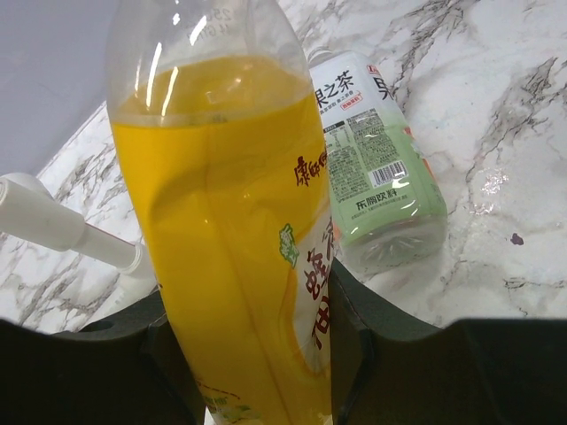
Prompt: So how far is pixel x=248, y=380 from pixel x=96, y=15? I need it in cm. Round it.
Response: ~60 cm

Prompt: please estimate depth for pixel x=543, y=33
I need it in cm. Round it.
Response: Around 31 cm.

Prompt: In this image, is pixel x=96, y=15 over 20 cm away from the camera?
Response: yes

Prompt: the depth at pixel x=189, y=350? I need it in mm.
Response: 85 mm.

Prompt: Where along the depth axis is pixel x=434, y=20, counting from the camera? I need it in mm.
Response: About 363 mm from the camera.

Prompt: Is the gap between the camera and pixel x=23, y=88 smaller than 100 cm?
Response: yes

